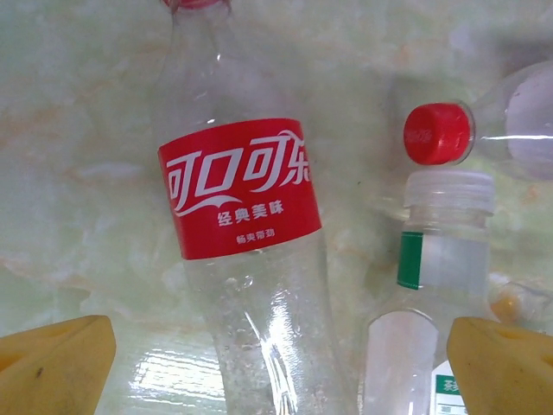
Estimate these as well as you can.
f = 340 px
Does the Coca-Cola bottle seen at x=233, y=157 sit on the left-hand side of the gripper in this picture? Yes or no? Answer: Yes.
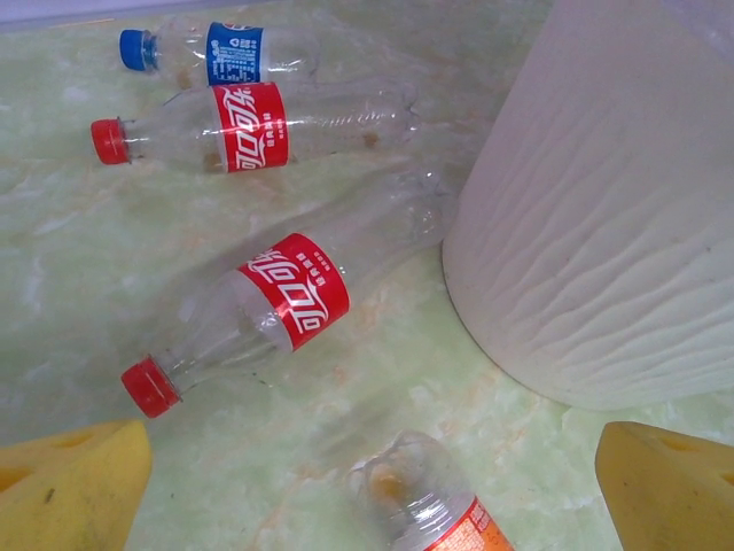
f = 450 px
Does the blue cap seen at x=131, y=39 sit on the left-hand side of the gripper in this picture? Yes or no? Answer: Yes.
